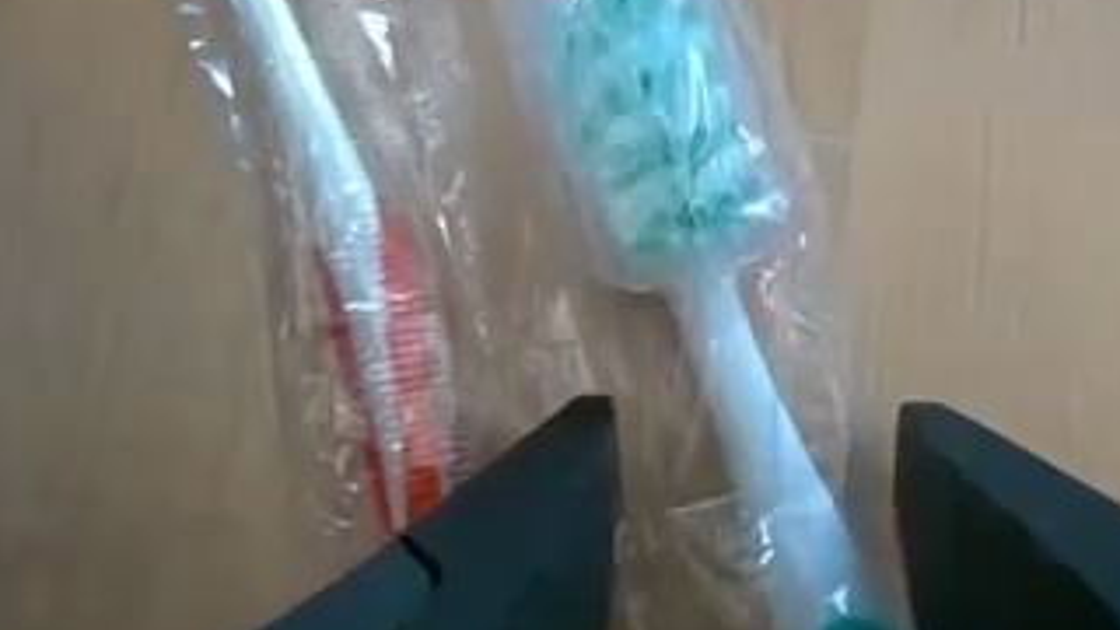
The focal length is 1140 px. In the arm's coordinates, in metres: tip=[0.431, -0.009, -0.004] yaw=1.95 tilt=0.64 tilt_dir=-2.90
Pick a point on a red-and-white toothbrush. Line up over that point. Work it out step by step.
Red-and-white toothbrush: pixel (316, 138)
Where the gripper would land: (752, 450)
Offset right in the image ≈ -0.043 m
Offset up in the image ≈ 0.031 m
Image right, in the arm's axes = (cos(yaw), sin(yaw)) = (cos(1.95), sin(1.95)) = (-0.370, 0.929)
Image up, in the arm's axes = (-sin(yaw), cos(yaw)) = (-0.929, -0.370)
Move = offset right × image right + offset up × image up = -0.043 × (-0.370, 0.929) + 0.031 × (-0.929, -0.370) = (-0.013, -0.051) m
Goal = tip + move = (0.431, -0.009) + (-0.013, -0.051) = (0.418, -0.060) m
Length of the move = √((-0.013)² + (-0.051)²) = 0.053 m
Lined up to begin with (within 0.02 m)? 0.053 ≥ 0.02, so no
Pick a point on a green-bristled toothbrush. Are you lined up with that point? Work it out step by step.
Green-bristled toothbrush: pixel (691, 274)
Where the gripper would land: (752, 450)
Offset right in the image ≈ -0.006 m
Offset up in the image ≈ 0.015 m
Image right, in the arm's axes = (cos(yaw), sin(yaw)) = (cos(1.95), sin(1.95)) = (-0.370, 0.929)
Image up, in the arm's axes = (-sin(yaw), cos(yaw)) = (-0.929, -0.370)
Move = offset right × image right + offset up × image up = -0.006 × (-0.370, 0.929) + 0.015 × (-0.929, -0.370) = (-0.012, -0.011) m
Goal = tip + move = (0.431, -0.009) + (-0.012, -0.011) = (0.419, -0.020) m
Length of the move = √((-0.012)² + (-0.011)²) = 0.016 m
Lined up (within 0.02 m)? 0.016 < 0.02, so yes
